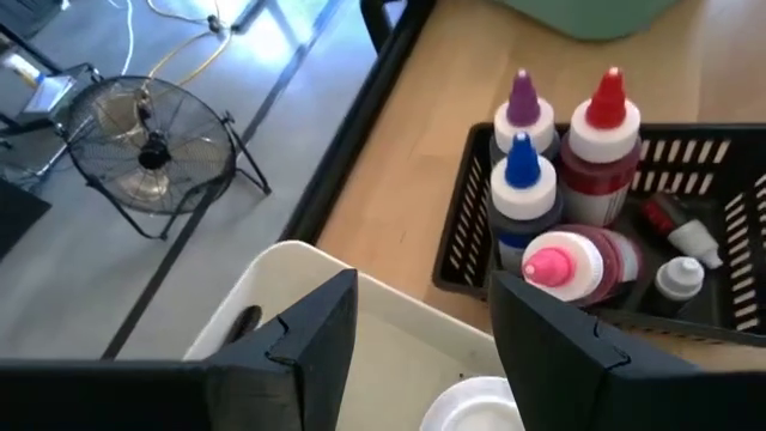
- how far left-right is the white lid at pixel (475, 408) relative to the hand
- 1.6 cm to the right, approximately.
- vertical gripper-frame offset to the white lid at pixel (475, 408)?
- Approximately 3.4 cm down.
